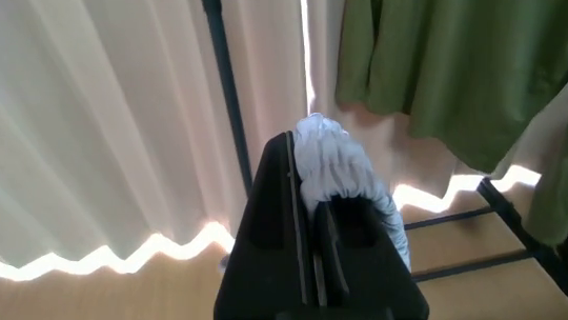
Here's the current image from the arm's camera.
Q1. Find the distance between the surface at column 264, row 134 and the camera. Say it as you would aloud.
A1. Ninety-one centimetres.

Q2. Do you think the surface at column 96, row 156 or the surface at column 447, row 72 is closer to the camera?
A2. The surface at column 447, row 72.

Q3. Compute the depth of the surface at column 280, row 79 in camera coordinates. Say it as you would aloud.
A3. Eighty-two centimetres.

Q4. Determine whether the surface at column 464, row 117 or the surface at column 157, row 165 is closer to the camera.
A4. The surface at column 464, row 117.

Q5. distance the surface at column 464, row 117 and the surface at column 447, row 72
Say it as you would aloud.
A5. Ten centimetres.

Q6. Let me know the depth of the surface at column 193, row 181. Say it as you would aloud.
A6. One hundred one centimetres.

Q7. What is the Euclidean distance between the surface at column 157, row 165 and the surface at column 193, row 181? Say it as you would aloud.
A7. Twelve centimetres.

